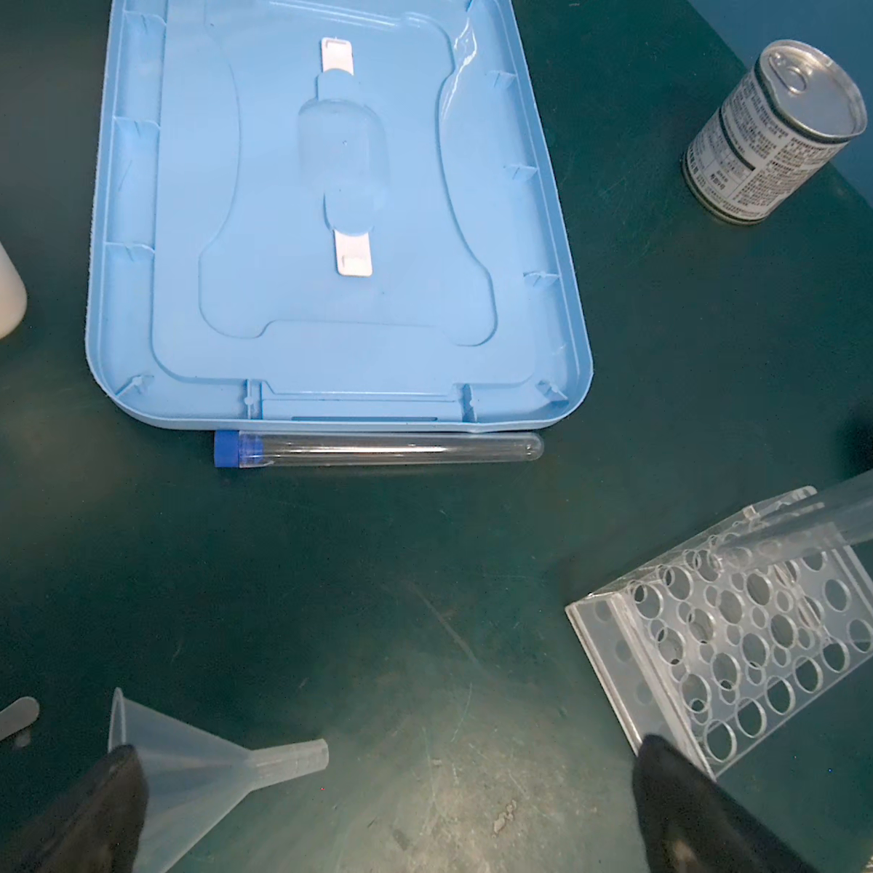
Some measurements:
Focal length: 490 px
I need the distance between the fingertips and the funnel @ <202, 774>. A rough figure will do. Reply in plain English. Close to 5 inches.
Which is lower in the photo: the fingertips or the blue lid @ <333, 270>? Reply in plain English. In the photo, the fingertips appear lower than the blue lid @ <333, 270>.
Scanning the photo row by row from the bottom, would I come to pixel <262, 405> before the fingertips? No.
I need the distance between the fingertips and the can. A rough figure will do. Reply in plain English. Close to 15 inches.
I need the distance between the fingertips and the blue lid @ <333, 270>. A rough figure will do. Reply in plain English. Close to 9 inches.
